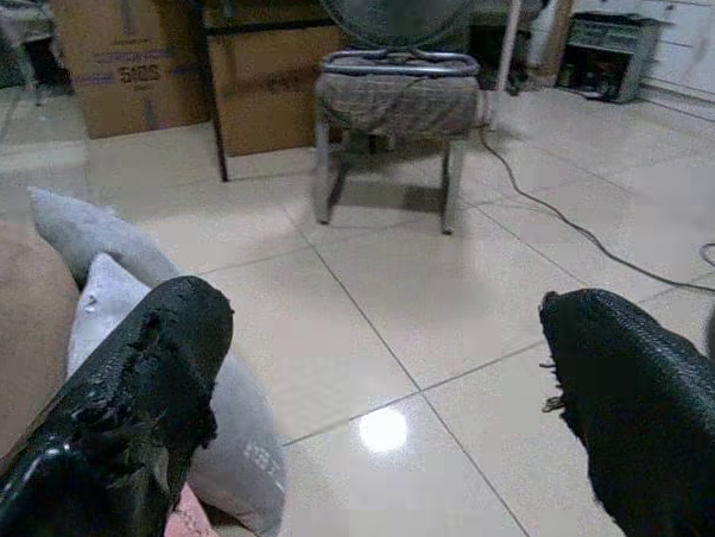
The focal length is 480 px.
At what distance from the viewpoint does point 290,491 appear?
2.536ft

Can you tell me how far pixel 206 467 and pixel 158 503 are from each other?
0.56 meters

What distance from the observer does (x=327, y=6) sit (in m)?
1.26

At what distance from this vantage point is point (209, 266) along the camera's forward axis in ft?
4.12

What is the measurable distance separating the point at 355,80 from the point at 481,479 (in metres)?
0.92

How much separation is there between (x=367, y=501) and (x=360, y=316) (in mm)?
425

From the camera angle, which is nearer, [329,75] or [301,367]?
[301,367]

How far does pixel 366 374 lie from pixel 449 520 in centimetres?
30.7

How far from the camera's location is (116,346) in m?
0.07

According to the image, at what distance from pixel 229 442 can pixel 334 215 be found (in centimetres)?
95.0

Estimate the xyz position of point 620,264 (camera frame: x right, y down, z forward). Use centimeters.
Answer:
(68.3, -1.1, 127.2)

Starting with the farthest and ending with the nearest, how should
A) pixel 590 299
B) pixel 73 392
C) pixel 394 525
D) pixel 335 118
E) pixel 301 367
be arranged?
pixel 335 118 > pixel 301 367 > pixel 394 525 > pixel 590 299 > pixel 73 392

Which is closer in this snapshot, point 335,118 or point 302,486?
point 302,486

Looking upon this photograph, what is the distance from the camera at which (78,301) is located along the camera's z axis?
1.866 ft

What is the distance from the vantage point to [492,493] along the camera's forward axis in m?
0.78

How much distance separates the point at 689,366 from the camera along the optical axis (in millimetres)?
70

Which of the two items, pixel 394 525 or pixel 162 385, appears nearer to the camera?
pixel 162 385

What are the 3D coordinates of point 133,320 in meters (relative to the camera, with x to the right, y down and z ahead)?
(-0.036, 0.008, 0.077)

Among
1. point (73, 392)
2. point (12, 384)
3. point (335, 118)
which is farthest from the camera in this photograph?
point (335, 118)

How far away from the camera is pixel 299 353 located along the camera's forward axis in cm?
101.1

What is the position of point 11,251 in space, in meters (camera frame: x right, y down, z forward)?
(-0.461, -0.023, 0.637)

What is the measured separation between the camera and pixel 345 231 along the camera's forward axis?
139.6cm
